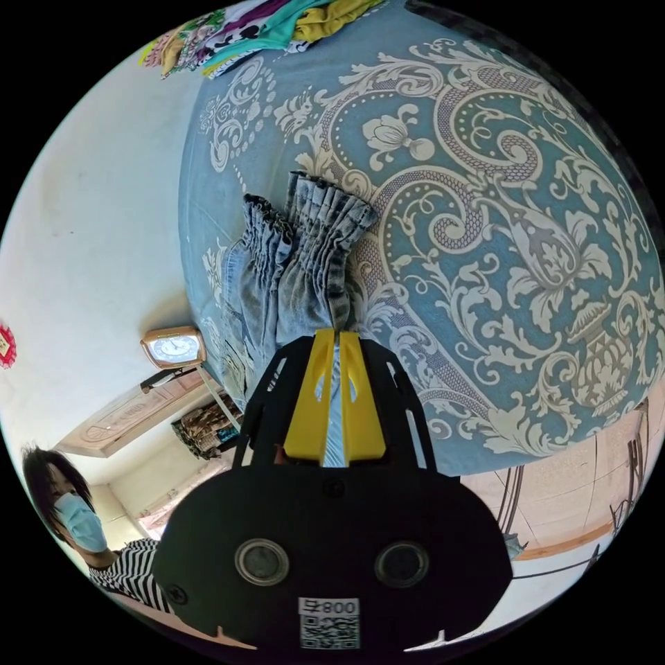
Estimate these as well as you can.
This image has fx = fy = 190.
The point at <179, 208> has a depth from the camera of 369 mm.
